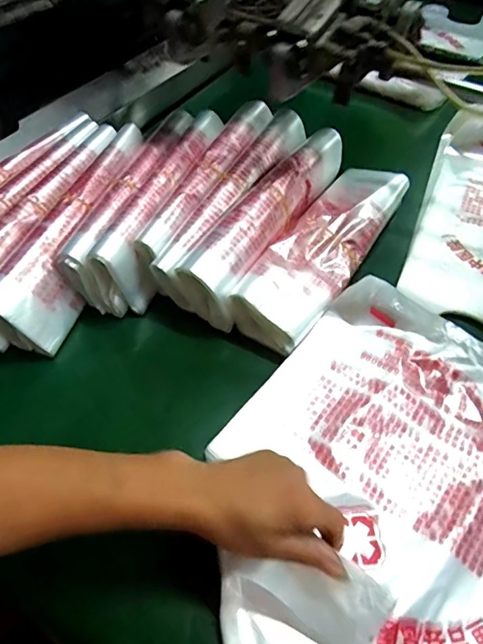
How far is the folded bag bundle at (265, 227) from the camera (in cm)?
56.1
